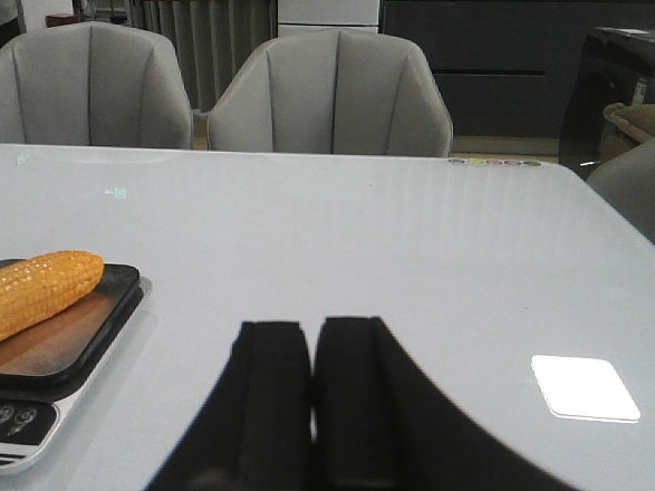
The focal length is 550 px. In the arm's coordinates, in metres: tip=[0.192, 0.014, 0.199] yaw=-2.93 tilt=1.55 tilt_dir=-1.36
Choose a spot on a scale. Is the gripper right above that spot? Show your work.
Scale: at (13, 393)
Where the gripper would land: (313, 360)
Offset right in the image ≈ -0.185 m
Offset up in the image ≈ 0.177 m, ignoring height (the point only appears below the landing spot because of the viewpoint)
Image right, in the arm's axes = (cos(yaw), sin(yaw)) = (cos(-2.93), sin(-2.93)) = (-0.978, -0.210)
Image up, in the arm's axes = (-sin(yaw), cos(yaw)) = (0.210, -0.978)
Move = offset right × image right + offset up × image up = -0.185 × (-0.978, -0.210) + 0.177 × (0.210, -0.978) = (0.218, -0.134) m
New position = tip + move = (0.192, 0.014) + (0.218, -0.134) = (0.410, -0.120) m
Distance to move = √(0.218² + (-0.134)²) = 0.256 m
Lined up (within 0.02 m)? 0.256 ≥ 0.02, so no
